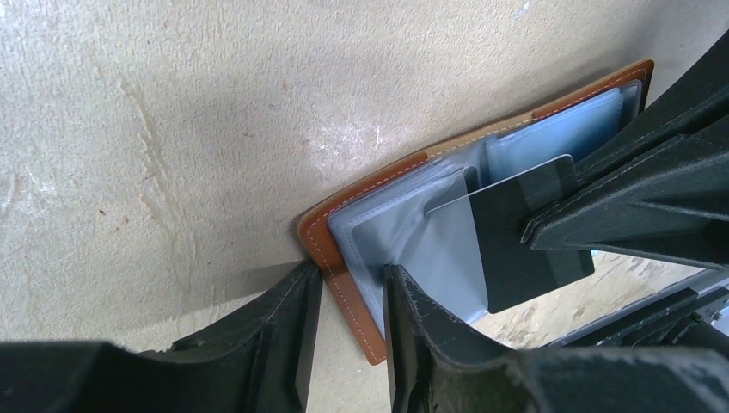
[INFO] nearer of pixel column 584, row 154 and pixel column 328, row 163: pixel column 328, row 163
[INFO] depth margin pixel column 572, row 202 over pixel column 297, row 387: 0.029 metres
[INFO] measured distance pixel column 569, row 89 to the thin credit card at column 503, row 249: 0.080 metres
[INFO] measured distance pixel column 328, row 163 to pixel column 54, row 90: 0.076 metres
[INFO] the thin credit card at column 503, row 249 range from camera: 0.157 metres
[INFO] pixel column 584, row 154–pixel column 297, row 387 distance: 0.145 metres
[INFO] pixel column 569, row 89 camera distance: 0.167 metres
